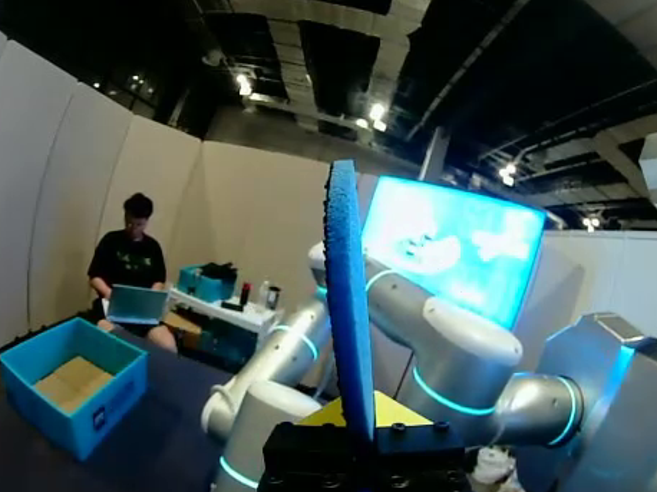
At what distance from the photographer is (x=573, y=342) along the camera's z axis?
1.248 feet

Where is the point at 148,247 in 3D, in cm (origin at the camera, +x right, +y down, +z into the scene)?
(-126.2, -2.1, 185.6)

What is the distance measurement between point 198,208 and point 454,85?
3909 millimetres

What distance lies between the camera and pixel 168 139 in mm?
2438

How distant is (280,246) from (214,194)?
0.83m

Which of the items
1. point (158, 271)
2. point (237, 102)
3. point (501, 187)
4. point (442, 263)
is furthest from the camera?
point (237, 102)

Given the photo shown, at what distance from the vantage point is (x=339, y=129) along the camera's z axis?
20.346 feet

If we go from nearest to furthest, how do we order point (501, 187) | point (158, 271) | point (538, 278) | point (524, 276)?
point (524, 276)
point (158, 271)
point (538, 278)
point (501, 187)

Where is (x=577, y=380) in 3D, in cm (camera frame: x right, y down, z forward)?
(40.5, 21.4, 33.6)

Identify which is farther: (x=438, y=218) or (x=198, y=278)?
(x=198, y=278)

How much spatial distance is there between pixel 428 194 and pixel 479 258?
0.48m

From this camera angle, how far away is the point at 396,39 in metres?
3.29

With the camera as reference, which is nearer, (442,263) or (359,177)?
(442,263)

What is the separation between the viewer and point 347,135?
243.47 inches

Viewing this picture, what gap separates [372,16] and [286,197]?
270.6 cm

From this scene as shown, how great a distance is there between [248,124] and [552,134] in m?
6.15

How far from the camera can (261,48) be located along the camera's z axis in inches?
171.85

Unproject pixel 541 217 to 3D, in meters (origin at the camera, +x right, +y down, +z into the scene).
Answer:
(1.066, -0.174, 1.261)

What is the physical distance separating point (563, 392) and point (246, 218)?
249.8cm

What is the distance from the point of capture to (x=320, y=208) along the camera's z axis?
2.40 metres

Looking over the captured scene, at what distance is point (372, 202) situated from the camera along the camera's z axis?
1.91 metres

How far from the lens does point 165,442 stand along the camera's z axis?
56.1 centimetres

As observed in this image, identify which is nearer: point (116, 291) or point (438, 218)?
point (116, 291)
